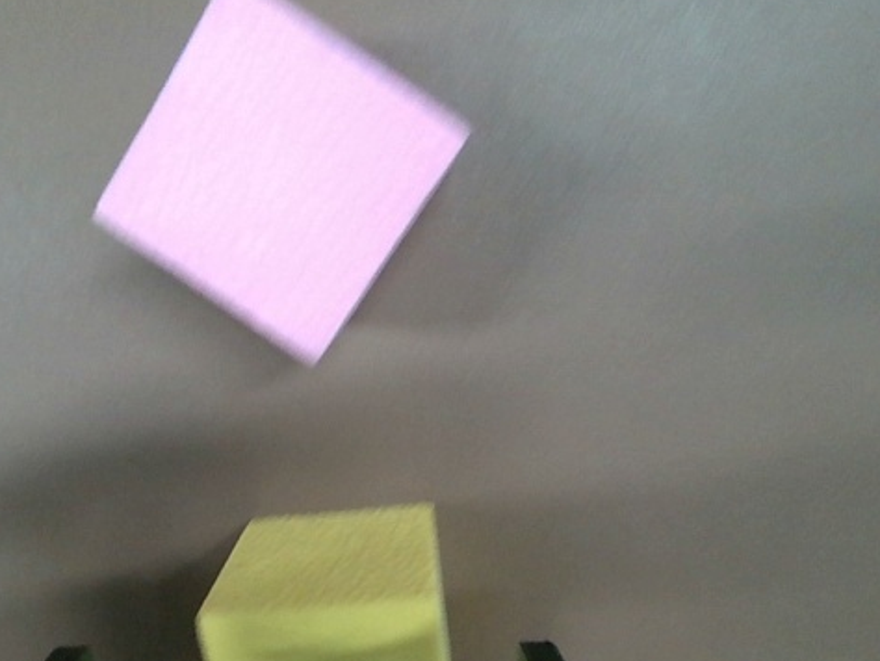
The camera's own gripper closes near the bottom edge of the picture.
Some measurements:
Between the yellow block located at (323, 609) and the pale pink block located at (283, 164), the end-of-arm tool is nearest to the yellow block.
